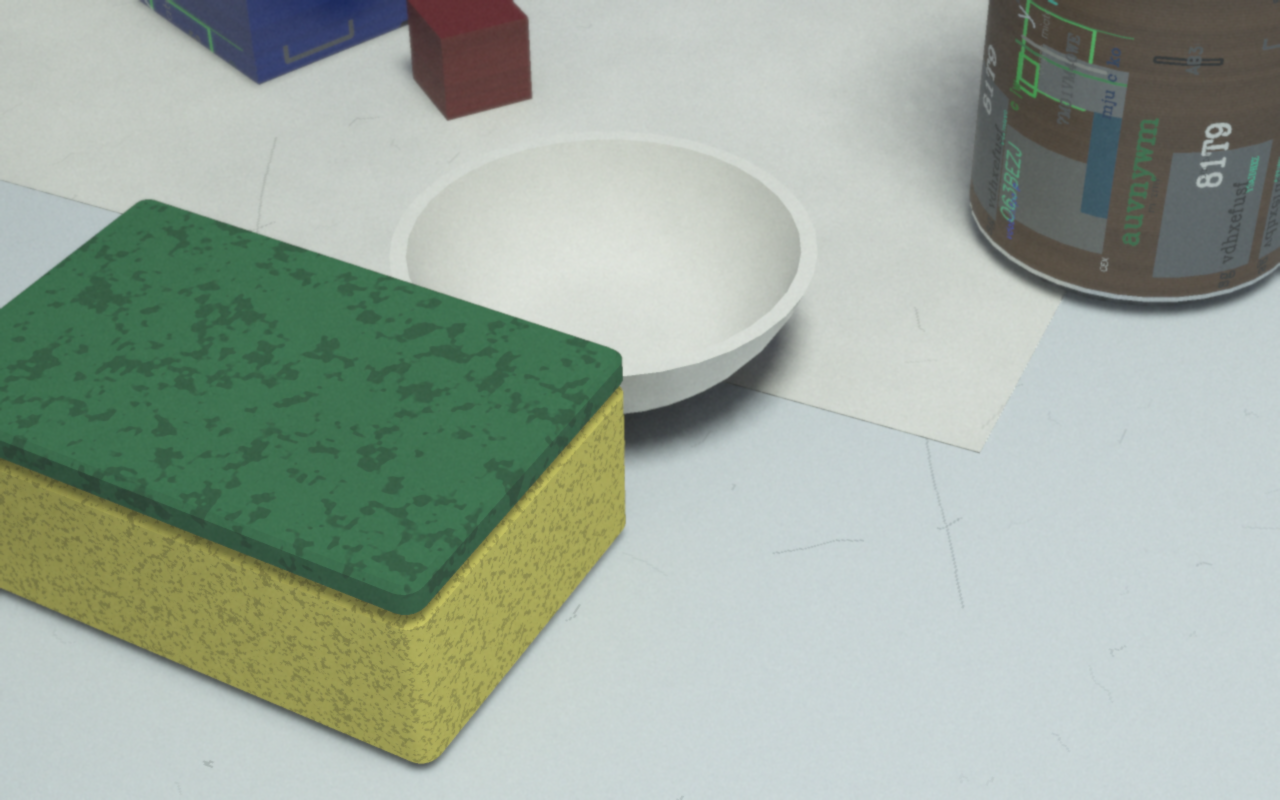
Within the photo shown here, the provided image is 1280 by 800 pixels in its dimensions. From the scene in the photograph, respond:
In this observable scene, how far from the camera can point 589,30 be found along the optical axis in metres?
0.510

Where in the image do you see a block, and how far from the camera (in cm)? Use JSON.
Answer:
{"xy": [470, 54], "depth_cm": 47.2}

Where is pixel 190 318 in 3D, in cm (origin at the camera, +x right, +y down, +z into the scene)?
(-7.4, -1.3, 35.9)

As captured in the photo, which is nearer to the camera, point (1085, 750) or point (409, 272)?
point (1085, 750)

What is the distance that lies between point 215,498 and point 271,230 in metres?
0.133

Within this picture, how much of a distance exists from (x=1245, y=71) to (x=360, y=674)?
190mm

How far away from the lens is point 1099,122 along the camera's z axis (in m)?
0.397

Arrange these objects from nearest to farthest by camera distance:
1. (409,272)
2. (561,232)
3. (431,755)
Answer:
(431,755), (409,272), (561,232)

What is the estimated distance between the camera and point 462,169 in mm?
420

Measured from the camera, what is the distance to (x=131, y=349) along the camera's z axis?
353mm

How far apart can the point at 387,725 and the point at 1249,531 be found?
0.152 metres

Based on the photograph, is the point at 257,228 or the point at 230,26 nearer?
the point at 257,228

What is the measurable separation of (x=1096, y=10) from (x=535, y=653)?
151 millimetres

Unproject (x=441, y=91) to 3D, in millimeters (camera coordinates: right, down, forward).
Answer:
(-44, -68, 477)

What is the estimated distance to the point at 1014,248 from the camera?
1.400ft

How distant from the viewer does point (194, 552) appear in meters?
0.328

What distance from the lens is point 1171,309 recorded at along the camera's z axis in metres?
0.423

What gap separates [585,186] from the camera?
43.0 cm
